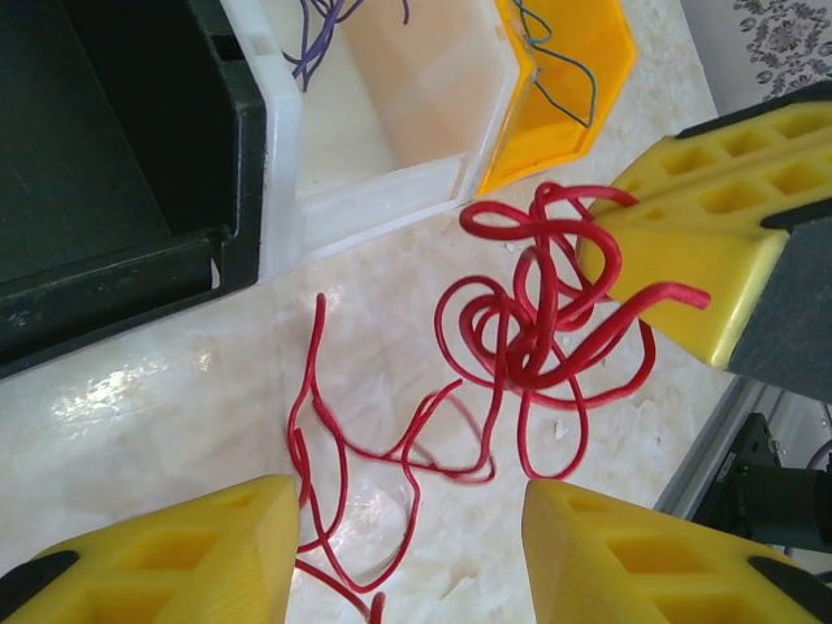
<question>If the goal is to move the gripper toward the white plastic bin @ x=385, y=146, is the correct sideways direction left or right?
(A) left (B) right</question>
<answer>(A)</answer>
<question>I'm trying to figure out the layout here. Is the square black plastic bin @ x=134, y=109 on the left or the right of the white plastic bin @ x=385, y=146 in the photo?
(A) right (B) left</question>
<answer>(B)</answer>
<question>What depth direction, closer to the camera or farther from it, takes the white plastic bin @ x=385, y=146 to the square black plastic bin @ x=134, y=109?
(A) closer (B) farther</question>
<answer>(A)</answer>
